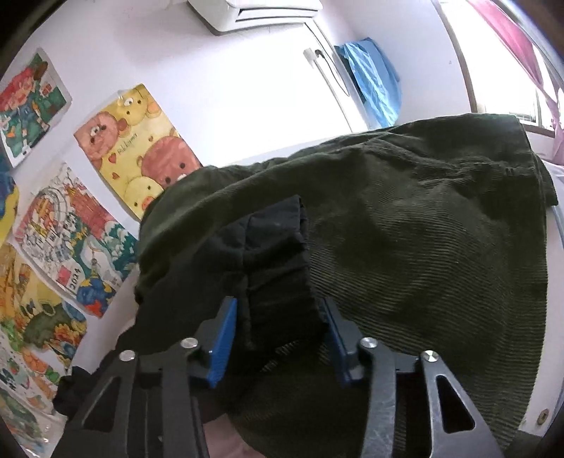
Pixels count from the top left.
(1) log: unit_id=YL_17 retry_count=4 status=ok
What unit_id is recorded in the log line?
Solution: YL_17
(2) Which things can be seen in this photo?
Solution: Dark green garment, black clothing, gripper fingers, cartoon pictures, blue bag, pink curtain, window
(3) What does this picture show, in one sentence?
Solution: It shows a robotic gripper in front of dark green and black clothing in a room with cartoon pictures on a white wall.
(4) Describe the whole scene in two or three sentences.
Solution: A dark green garment and a black piece of clothing fill the middle of a tilted view of a room, with black gripper fingers at the bottom edge. Colourful cartoon pictures cover the white wall on the left. A blue plastic bag hangs near the top, and a pink curtain hangs by a bright window at the upper right.
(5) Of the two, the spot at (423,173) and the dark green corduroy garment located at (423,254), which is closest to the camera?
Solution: the dark green corduroy garment located at (423,254)
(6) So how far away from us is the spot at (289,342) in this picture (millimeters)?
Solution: about 102 mm
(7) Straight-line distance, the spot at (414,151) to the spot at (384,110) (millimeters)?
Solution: about 1495 mm
